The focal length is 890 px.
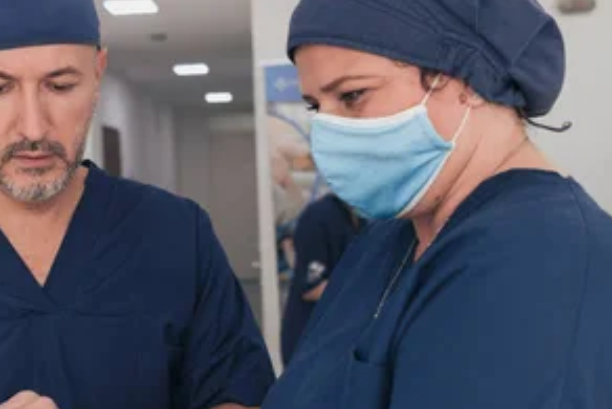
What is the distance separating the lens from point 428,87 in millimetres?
806

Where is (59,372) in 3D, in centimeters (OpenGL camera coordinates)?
(-32, -22, -114)

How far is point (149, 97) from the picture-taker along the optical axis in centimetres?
1177

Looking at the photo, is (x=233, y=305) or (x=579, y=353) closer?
(x=579, y=353)

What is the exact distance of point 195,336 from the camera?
4.13 feet

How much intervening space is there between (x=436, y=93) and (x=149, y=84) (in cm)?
1009

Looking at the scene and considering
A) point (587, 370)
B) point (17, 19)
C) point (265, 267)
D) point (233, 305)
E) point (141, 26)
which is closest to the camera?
point (587, 370)

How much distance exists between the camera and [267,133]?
17.6 feet

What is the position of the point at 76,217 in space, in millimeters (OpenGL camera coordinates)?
(-328, -18, -1244)

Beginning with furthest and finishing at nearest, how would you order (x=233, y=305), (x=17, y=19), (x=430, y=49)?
1. (x=233, y=305)
2. (x=17, y=19)
3. (x=430, y=49)

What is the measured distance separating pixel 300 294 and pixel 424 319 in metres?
3.52

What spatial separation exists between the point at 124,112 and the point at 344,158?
9470mm

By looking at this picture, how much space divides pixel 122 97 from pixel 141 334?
9065mm

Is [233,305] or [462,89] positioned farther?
[233,305]

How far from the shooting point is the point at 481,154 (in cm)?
84

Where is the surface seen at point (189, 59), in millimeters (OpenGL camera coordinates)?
(-1177, 1460, -8877)

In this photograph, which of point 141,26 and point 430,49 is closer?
point 430,49

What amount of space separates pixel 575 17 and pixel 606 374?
5.17 m

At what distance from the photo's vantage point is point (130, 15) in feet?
21.7

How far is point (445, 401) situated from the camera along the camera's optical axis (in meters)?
0.62

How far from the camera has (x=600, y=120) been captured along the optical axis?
17.9 ft

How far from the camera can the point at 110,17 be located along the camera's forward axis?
21.9 ft

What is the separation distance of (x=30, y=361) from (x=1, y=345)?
44mm
